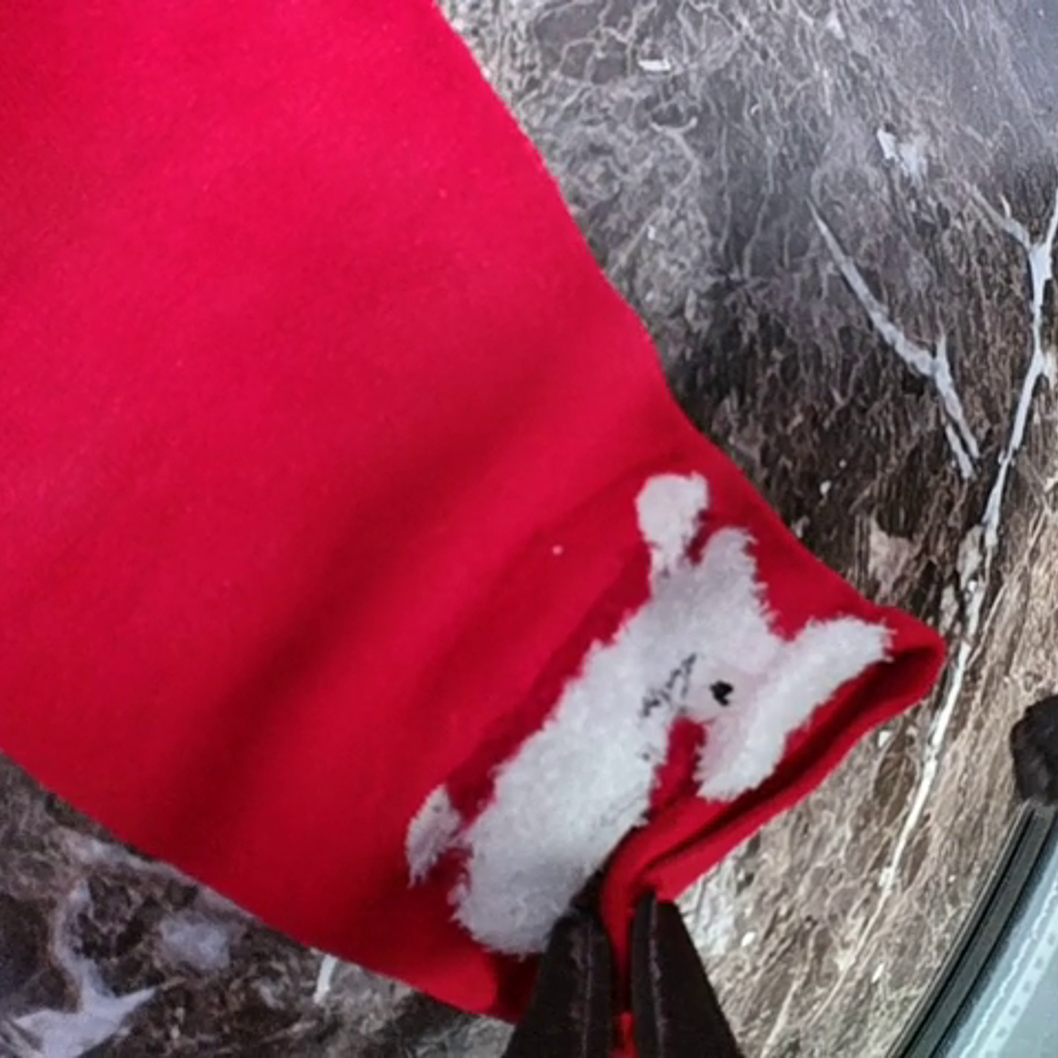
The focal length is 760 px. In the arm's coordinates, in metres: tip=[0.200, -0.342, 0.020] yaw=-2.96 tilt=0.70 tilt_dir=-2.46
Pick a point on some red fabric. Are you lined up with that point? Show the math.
Red fabric: at (296, 413)
Where the gripper would land, going straight down: (590, 905)
Offset right in the picture ≈ -0.035 m
Offset up in the picture ≈ 0.065 m
Picture right, in the arm's axes = (cos(yaw), sin(yaw)) = (cos(-2.96), sin(-2.96)) = (-0.984, -0.181)
Picture up, in the arm's axes = (-sin(yaw), cos(yaw)) = (0.181, -0.984)
Move = offset right × picture right + offset up × picture up = -0.035 × (-0.984, -0.181) + 0.065 × (0.181, -0.984) = (0.046, -0.058) m
Target = tip + move = (0.200, -0.342) + (0.046, -0.058) = (0.246, -0.400) m
Length of the move = √(0.046² + (-0.058)²) = 0.074 m
Lined up (within 0.02 m)? 0.074 ≥ 0.02, so no
